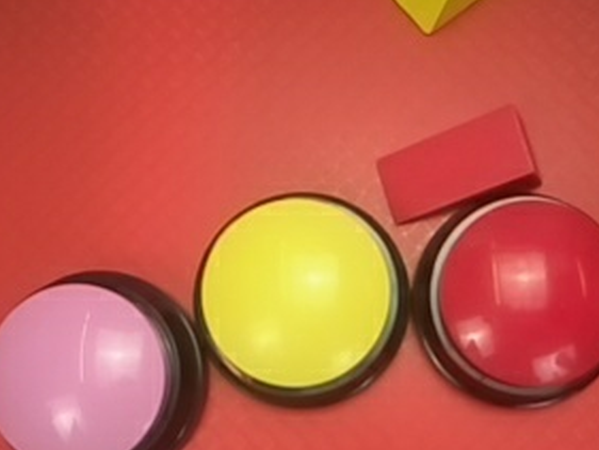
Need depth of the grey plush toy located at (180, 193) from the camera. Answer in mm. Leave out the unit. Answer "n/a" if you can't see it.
n/a
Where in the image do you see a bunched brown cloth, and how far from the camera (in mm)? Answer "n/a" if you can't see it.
n/a
If I'm looking through this camera, how far away is the spot at (438, 45)? Answer in mm. Leave out the unit.
324
quick q: the red button located at (529, 295) under 450 mm from the cam? Write 1 for yes and 0 for no. Answer "n/a" if you can't see it.
1
need distance the spot at (252, 156) to the spot at (448, 233)
Answer in mm. Leave out the unit.
95
At which pixel can you see the yellow button, and how far away, in mm? Answer "n/a" if you can't see it.
(299, 295), 264 mm
Locate the red rectangular block and estimate the distance from the camera (mm). Answer "n/a" if you can't see it.
(457, 163), 294 mm
